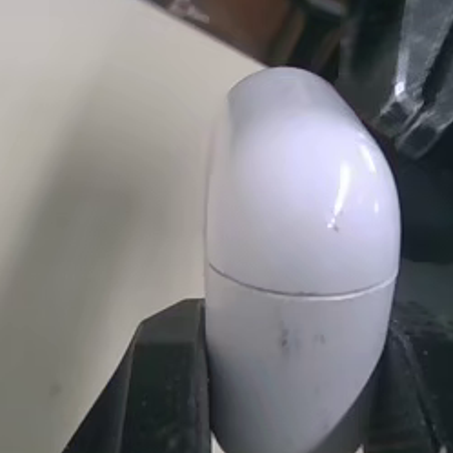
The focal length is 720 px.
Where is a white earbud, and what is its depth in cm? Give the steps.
Position in the image: (302, 197)
Edge pixels: (206, 275), (395, 275)
Span in pixels = 395 − 206 = 189 px
Real span ≈ 1.9 cm
Distance from the camera = focal length × real span ÷ span in pixels = 720 × 1.9 ÷ 189 = 7.2 cm
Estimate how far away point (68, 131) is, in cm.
30.8
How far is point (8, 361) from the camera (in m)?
0.191
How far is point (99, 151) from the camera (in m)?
0.307
